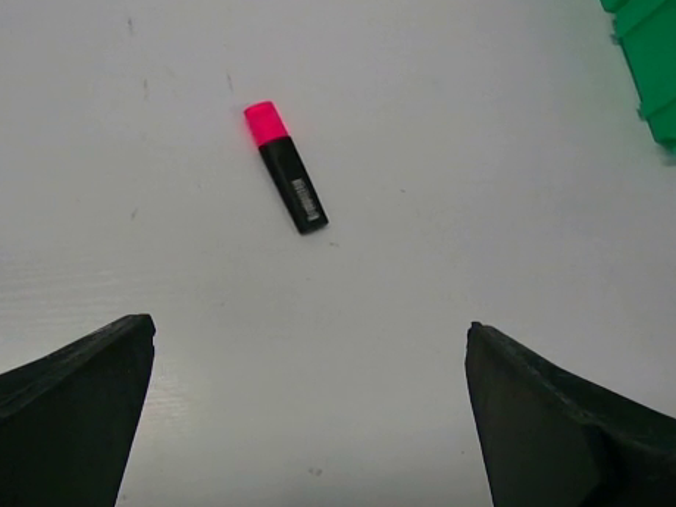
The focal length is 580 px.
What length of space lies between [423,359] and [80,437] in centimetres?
33.4

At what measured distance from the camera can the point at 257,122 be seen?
430 millimetres

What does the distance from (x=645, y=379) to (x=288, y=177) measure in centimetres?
33.1

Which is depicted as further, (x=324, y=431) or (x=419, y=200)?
(x=419, y=200)

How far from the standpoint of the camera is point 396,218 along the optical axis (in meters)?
0.45

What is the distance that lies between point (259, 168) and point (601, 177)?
31.4 centimetres

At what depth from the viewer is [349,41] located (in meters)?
0.50

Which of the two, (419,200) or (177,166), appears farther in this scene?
(419,200)

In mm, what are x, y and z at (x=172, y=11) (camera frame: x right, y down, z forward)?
(-131, -192, 459)

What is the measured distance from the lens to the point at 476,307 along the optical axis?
1.463ft

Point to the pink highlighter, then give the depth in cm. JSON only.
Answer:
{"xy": [285, 187], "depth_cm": 42.1}

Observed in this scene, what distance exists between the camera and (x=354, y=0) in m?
0.52

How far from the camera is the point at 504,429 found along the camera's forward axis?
0.12 m

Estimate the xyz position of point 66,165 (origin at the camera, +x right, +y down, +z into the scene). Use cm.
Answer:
(-18.6, -6.0, 39.3)

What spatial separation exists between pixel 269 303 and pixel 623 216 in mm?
334

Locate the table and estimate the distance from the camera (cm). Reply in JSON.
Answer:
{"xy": [80, 87], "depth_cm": 41.5}

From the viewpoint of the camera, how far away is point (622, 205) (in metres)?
0.52

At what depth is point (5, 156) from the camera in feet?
1.25

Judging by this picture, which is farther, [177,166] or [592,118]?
[592,118]
